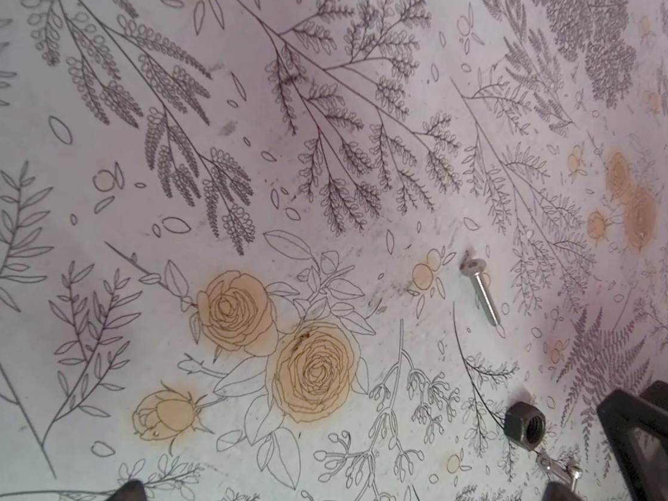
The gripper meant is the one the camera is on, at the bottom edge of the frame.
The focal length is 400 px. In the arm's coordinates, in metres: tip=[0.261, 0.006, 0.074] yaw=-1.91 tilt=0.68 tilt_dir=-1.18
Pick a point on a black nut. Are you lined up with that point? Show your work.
Black nut: pixel (522, 417)
Spot straight below the gripper: (259, 405)
Gap right in the picture ~ 0.139 m
Gap up in the picture ~ -0.028 m
Picture right, in the arm's axes = (cos(yaw), sin(yaw)) = (cos(-1.91), sin(-1.91)) = (-0.333, -0.943)
Picture up, in the arm's axes = (-sin(yaw), cos(yaw)) = (0.943, -0.333)
Move = gap right * picture right + gap up * picture up = 0.139 * (-0.333, -0.943) + (-0.028) * (0.943, -0.333) = (-0.073, -0.122) m
New position = tip + move = (0.261, 0.006) + (-0.073, -0.122) = (0.188, -0.116) m
Length of the move = sqrt((-0.073)**2 + (-0.122)**2) = 0.142 m
Lined up (within 0.02 m)? 0.142 >= 0.02, so no
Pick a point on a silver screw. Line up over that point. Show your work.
Silver screw: pixel (475, 268)
Spot straight below the gripper: (259, 405)
Gap right in the picture ~ 0.103 m
Gap up in the picture ~ 0.047 m
Picture right, in the arm's axes = (cos(yaw), sin(yaw)) = (cos(-1.91), sin(-1.91)) = (-0.333, -0.943)
Picture up, in the arm's axes = (-sin(yaw), cos(yaw)) = (0.943, -0.333)
Move = gap right * picture right + gap up * picture up = 0.103 * (-0.333, -0.943) + 0.047 * (0.943, -0.333) = (0.010, -0.113) m
New position = tip + move = (0.261, 0.006) + (0.010, -0.113) = (0.271, -0.107) m
Length of the move = sqrt(0.010**2 + (-0.113)**2) = 0.113 m
Lined up before the move (within 0.02 m)? 0.113 >= 0.02, so no
